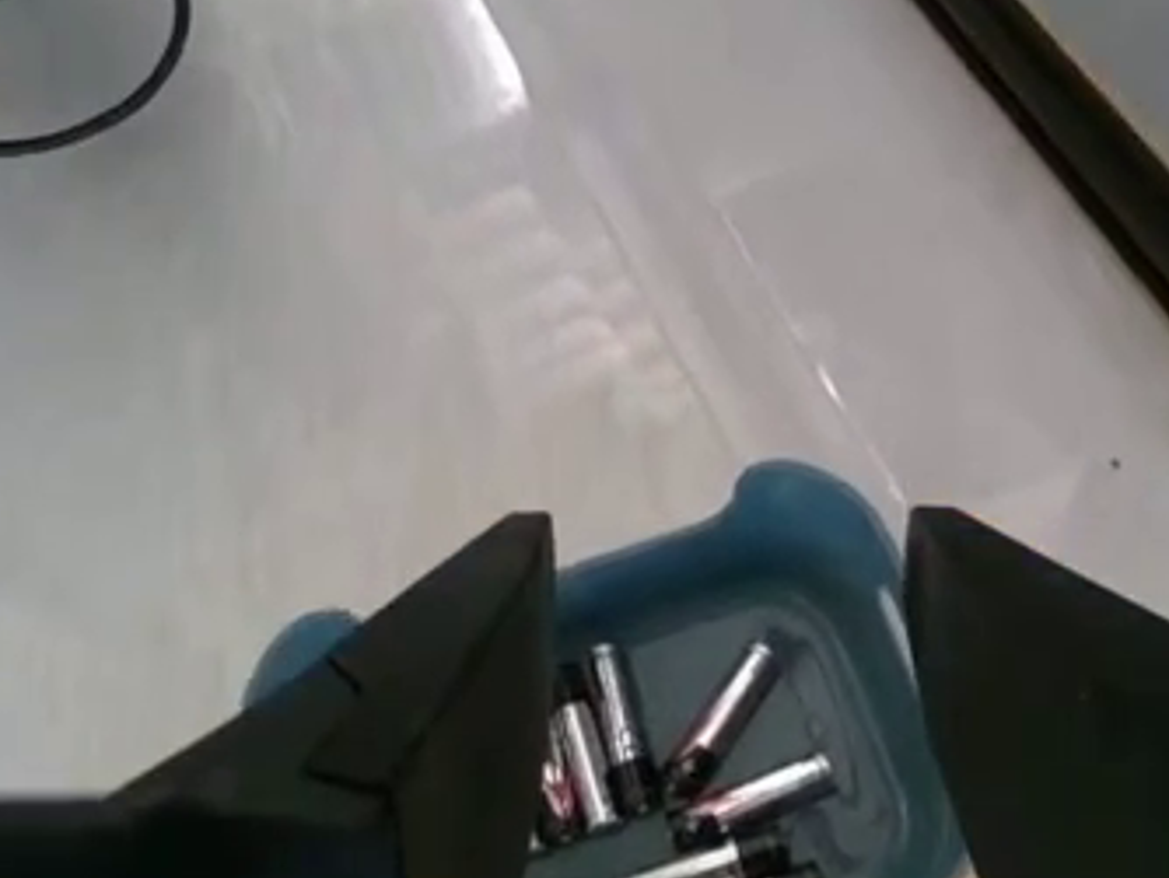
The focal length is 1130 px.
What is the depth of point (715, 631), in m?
0.310
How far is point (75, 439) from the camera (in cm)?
38.8
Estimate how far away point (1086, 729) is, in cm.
7.2
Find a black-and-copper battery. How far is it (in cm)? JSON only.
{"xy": [635, 774], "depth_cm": 28.9}
